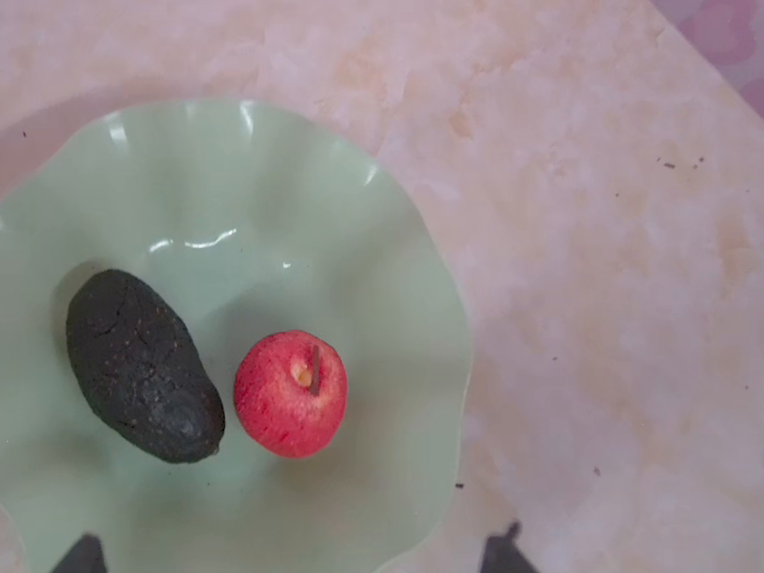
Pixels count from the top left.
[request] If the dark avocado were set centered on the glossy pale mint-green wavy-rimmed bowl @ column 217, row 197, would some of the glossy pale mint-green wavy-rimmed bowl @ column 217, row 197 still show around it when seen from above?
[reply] Yes.
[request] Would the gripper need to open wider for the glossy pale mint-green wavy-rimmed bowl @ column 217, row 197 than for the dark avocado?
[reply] Yes.
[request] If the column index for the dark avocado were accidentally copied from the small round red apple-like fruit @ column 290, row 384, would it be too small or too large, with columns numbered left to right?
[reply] Too large.
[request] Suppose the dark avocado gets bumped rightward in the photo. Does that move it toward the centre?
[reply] Yes.
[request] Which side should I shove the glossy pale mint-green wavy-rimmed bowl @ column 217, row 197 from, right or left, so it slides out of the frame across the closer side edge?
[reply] Right.
